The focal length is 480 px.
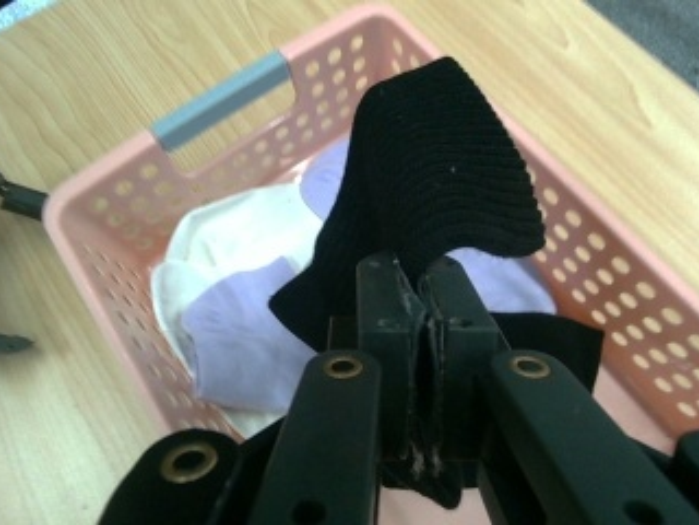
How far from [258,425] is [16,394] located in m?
0.15

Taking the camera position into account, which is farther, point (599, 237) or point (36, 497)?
point (36, 497)

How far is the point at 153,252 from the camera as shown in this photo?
299 millimetres

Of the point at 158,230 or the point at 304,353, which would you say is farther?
the point at 158,230

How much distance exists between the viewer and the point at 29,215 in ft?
0.99

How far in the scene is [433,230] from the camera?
0.10 m

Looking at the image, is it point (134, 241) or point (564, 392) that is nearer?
point (564, 392)

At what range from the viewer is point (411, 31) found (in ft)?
0.83

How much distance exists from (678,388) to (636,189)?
0.435 feet

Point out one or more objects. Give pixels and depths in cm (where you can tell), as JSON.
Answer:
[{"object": "black cloth", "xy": [442, 178]}, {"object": "lilac cloth", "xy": [241, 337], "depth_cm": 26.2}, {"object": "basket", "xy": [123, 287], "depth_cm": 25.1}]

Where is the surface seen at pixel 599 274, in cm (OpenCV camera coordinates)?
(12.4, 0.6, 23.0)

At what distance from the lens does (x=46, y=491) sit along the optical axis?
26.9 centimetres

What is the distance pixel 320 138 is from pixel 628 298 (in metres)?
0.20

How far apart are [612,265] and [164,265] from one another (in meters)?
0.24

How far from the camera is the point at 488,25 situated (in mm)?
353

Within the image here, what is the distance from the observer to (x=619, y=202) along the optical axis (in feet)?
0.98

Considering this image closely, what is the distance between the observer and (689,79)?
3.384ft

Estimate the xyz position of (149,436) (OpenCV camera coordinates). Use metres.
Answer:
(-0.114, 0.099, 0.273)
